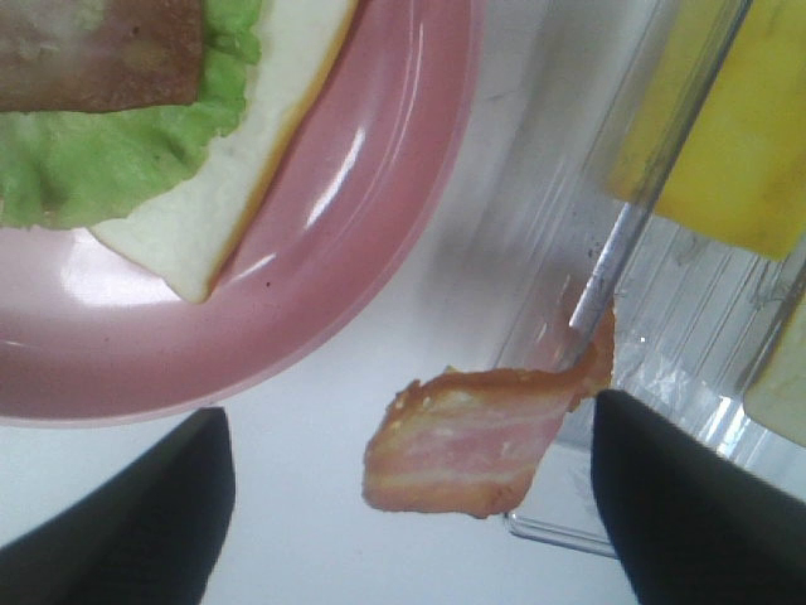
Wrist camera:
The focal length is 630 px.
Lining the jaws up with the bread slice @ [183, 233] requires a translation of 6 cm left and 2 cm up.
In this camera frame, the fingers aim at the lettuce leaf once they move up.
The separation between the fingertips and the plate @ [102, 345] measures 11 cm.
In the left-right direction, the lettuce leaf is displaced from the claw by 8 cm left.
